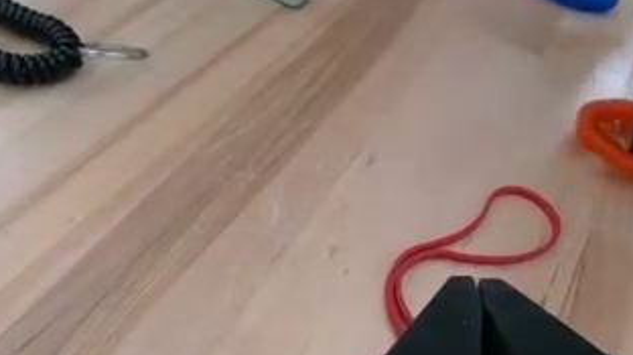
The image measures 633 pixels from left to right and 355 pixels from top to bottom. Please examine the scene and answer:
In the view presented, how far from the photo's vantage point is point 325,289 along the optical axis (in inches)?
7.99

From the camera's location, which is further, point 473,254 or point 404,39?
point 404,39

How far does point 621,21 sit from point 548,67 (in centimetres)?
9.2

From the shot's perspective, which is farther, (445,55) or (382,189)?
(445,55)

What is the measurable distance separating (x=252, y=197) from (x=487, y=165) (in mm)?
96

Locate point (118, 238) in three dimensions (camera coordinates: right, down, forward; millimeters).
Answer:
(-57, 18, 204)

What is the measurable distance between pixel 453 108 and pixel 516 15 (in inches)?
3.99

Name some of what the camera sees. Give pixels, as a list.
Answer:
- orange coiled band (607, 132)

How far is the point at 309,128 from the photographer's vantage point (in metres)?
0.252

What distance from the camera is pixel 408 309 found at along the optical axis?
203mm

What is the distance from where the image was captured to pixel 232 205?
0.219 metres

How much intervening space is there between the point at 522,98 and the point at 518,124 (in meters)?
0.021

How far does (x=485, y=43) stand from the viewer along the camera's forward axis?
1.048ft

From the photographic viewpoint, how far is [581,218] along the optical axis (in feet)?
0.806

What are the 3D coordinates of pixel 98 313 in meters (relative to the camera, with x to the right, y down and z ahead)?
(-0.057, 0.037, 0.186)

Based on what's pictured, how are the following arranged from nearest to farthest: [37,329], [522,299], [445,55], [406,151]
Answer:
1. [522,299]
2. [37,329]
3. [406,151]
4. [445,55]

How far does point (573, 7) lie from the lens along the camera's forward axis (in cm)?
36.5

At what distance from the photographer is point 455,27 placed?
0.324 meters
